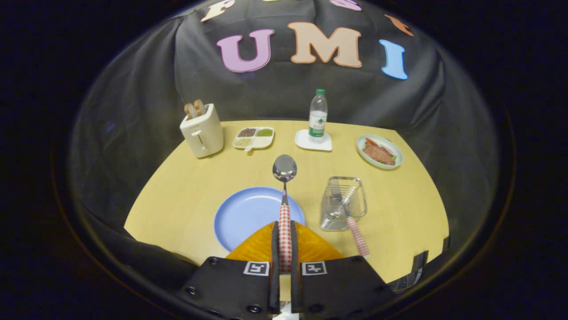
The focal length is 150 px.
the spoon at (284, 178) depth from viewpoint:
0.208 m
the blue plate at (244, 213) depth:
0.330 m
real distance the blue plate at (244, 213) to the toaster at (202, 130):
0.349 m
